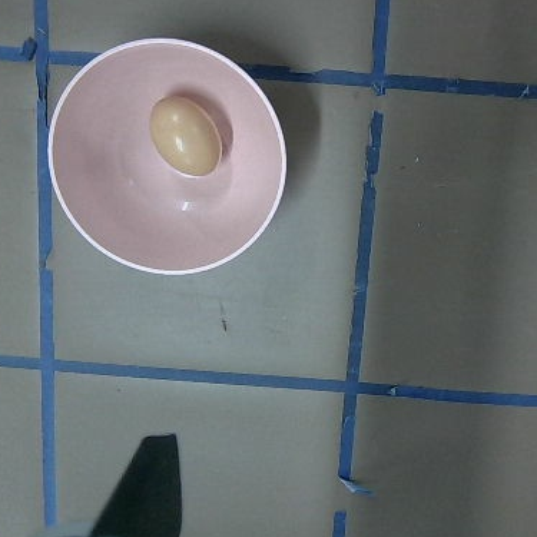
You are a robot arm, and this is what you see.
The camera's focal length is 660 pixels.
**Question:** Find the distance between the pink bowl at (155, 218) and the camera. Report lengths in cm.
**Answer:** Roughly 47.5 cm

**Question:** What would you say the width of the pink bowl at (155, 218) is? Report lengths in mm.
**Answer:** Roughly 150 mm

